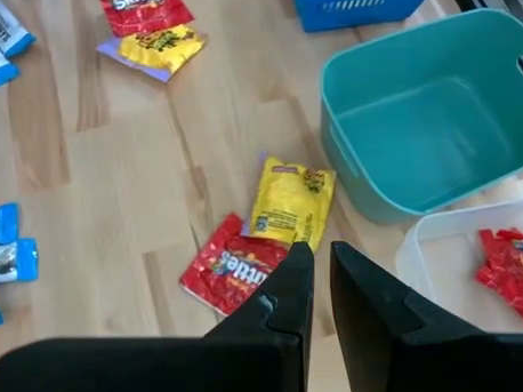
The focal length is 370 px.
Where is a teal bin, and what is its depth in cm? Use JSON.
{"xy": [450, 110], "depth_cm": 37.7}
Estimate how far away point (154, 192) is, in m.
0.33
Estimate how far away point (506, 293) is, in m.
0.30
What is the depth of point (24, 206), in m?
0.31
